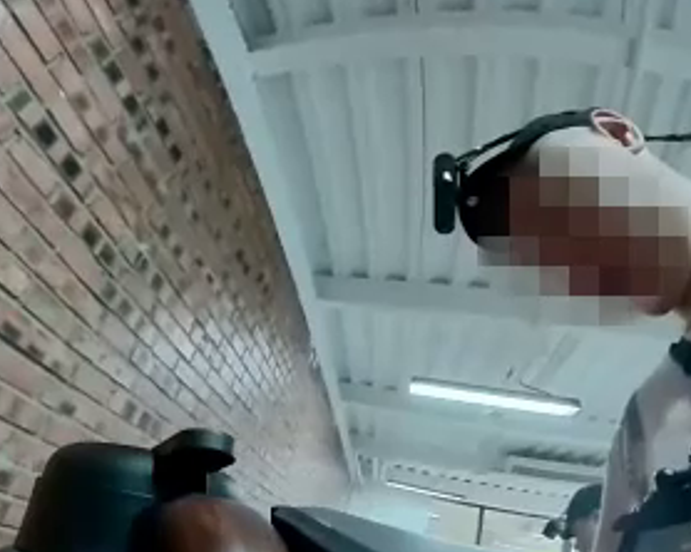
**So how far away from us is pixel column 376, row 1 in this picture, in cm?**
132.6 cm

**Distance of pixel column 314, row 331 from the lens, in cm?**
240.1 cm

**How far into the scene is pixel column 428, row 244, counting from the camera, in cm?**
226.4 cm

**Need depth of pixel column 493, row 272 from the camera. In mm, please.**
2341 mm

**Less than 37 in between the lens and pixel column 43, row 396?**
yes

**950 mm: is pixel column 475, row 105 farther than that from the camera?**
yes

